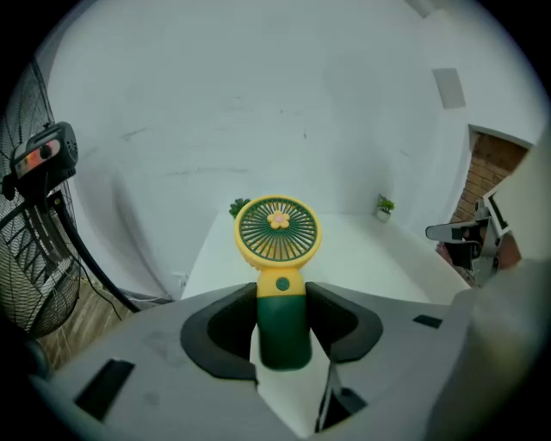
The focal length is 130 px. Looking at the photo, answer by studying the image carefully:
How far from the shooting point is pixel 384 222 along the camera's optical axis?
465 millimetres

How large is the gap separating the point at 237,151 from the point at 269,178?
0.126 metres

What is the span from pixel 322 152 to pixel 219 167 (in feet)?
1.036

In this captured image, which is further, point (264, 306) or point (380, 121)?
point (380, 121)

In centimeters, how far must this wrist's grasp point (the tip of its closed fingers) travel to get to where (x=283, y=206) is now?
7.0

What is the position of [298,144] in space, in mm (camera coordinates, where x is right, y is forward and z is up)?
(62, 349, 227)

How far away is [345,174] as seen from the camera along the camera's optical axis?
415mm

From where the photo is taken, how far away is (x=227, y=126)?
297 millimetres

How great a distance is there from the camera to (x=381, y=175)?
43.4 cm

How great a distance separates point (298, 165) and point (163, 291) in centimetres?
100.0

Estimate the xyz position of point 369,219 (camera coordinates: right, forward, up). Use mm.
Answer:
(382, 474, 8)

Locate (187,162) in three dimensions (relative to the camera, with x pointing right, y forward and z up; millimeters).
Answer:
(-267, 323, 175)

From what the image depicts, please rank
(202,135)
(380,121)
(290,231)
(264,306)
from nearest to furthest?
(264,306), (290,231), (202,135), (380,121)

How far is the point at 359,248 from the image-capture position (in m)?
0.319

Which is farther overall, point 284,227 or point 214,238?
point 214,238

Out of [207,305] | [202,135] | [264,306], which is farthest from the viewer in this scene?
[202,135]

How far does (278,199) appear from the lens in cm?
12.7

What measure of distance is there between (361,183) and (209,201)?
549mm

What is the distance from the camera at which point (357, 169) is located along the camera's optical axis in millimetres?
410

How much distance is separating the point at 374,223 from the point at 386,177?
0.680 feet

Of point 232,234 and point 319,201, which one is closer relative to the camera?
point 232,234

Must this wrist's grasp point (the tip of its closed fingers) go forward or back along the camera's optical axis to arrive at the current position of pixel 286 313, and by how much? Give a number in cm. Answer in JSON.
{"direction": "back", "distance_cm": 2.3}

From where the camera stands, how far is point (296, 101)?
0.939 feet

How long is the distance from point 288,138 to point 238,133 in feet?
0.472

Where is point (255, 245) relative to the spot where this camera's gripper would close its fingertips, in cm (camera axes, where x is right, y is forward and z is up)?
(-2.7, 0.2, 3.2)

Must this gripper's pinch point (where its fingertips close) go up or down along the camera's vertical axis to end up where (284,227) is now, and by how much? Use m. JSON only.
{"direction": "up", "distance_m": 0.047}

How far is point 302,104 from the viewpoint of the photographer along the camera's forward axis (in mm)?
292
